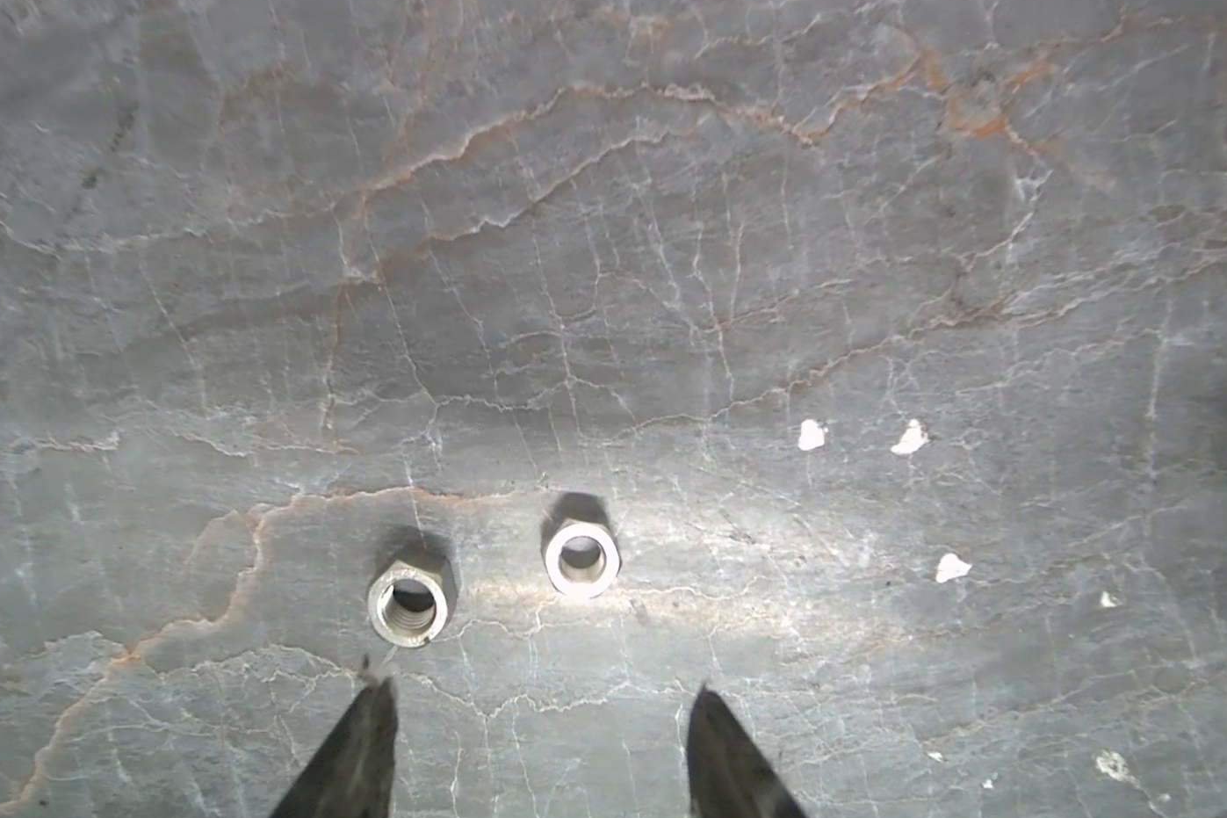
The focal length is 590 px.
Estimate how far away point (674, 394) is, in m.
0.170
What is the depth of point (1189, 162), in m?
0.160
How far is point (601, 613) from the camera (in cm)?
18.1
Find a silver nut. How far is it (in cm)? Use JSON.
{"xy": [411, 594], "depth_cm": 17.7}
